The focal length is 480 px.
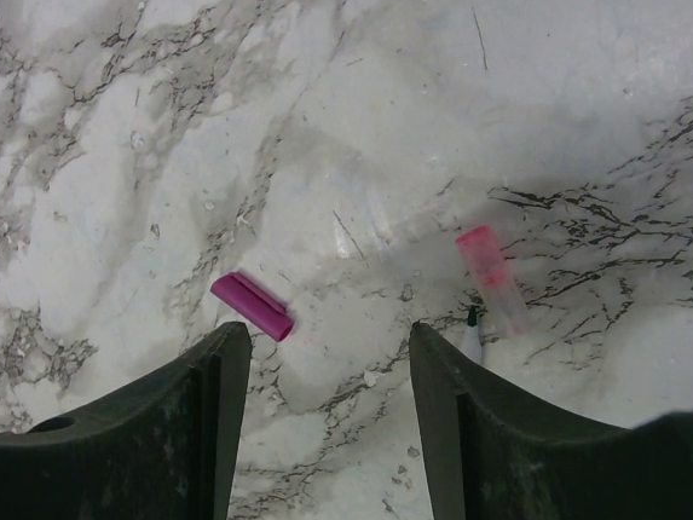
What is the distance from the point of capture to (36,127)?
10.61 inches

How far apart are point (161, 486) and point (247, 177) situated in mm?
152

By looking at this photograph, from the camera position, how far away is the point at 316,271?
0.673 feet

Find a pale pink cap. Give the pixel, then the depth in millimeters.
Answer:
(489, 272), 170 millimeters

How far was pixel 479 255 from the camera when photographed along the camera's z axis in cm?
17.0

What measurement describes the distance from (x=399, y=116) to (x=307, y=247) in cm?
6.6

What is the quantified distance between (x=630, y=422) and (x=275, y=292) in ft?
0.489

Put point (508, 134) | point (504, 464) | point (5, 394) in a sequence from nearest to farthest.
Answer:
point (504, 464) → point (508, 134) → point (5, 394)

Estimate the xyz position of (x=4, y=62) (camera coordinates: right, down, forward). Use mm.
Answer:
(-194, -112, 269)

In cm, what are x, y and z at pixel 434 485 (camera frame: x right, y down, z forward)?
(2.0, 5.2, 10.8)

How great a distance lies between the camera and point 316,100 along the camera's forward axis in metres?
0.187

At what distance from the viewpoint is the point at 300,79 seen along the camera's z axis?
188 mm

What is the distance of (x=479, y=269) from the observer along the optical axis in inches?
6.75

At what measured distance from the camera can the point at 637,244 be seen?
148mm

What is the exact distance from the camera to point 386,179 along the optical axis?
181mm

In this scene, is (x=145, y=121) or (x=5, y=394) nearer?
(x=145, y=121)

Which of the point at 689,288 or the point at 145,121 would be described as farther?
the point at 145,121

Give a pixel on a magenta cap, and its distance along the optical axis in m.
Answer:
(253, 306), 0.215 m

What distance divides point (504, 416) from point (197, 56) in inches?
7.75
